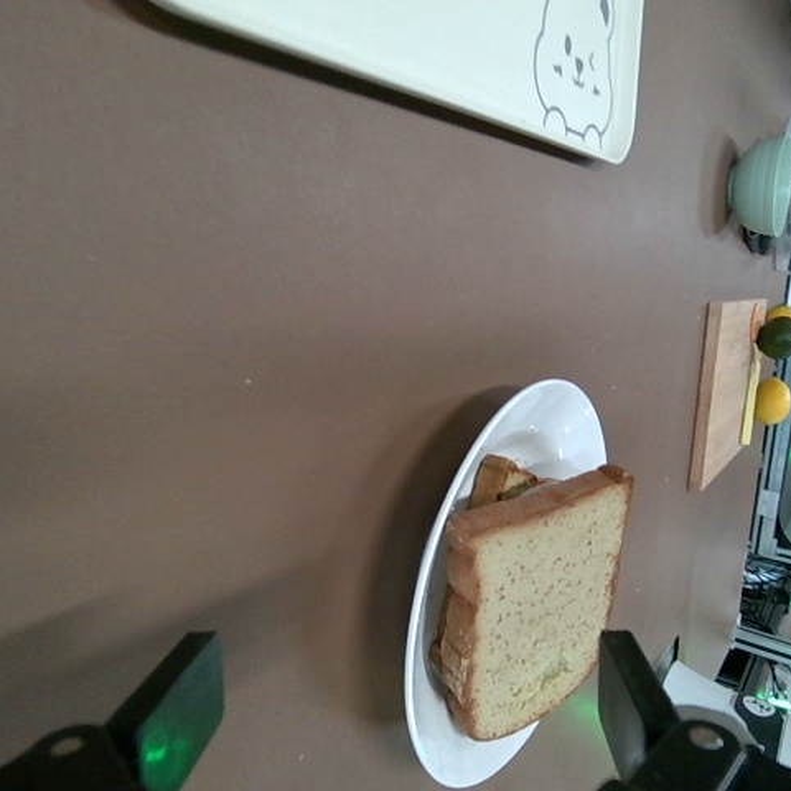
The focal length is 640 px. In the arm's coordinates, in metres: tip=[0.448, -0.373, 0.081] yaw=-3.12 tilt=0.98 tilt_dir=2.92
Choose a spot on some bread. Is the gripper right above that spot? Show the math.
Bread: pixel (533, 561)
Where the gripper would land: (204, 551)
Offset right in the picture ≈ 0.140 m
Offset up in the picture ≈ -0.057 m
Picture right, in the arm's axes = (cos(yaw), sin(yaw)) = (cos(-3.12), sin(-3.12)) = (-1.000, -0.022)
Picture up, in the arm's axes = (-sin(yaw), cos(yaw)) = (0.022, -1.000)
Move = offset right × picture right + offset up × picture up = 0.140 × (-1.000, -0.022) + (-0.057) × (0.022, -1.000) = (-0.141, 0.054) m
Target = tip + move = (0.448, -0.373) + (-0.141, 0.054) = (0.307, -0.319) m
Length of the move = √((-0.141)² + 0.054²) = 0.151 m
Lined up (within 0.02 m)? 0.151 ≥ 0.02, so no
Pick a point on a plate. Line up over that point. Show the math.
Plate: pixel (547, 429)
Where the gripper would land: (204, 551)
Offset right in the picture ≈ 0.220 m
Offset up in the picture ≈ -0.019 m, after correcting for the viewing angle (in raw pixels, the point is above the landing spot)
Picture right, in the arm's axes = (cos(yaw), sin(yaw)) = (cos(-3.12), sin(-3.12)) = (-1.000, -0.022)
Picture up, in the arm's axes = (-sin(yaw), cos(yaw)) = (0.022, -1.000)
Move = offset right × picture right + offset up × picture up = 0.220 × (-1.000, -0.022) + (-0.019) × (0.022, -1.000) = (-0.220, 0.014) m
Target = tip + move = (0.448, -0.373) + (-0.220, 0.014) = (0.228, -0.359) m
Length of the move = √((-0.220)² + 0.014²) = 0.220 m
Already lined up (within 0.02 m)? 0.220 ≥ 0.02, so no
